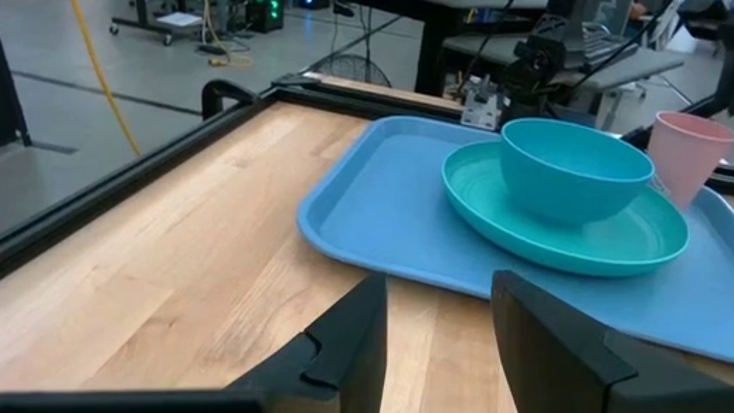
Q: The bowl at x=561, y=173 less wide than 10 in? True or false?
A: True.
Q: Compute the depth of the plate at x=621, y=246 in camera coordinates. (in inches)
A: 18.0 in.
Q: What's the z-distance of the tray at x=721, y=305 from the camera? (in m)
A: 0.405 m.
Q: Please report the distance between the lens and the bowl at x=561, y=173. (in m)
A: 0.410 m.
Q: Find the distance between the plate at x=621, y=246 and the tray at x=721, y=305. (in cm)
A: 9.6 cm.
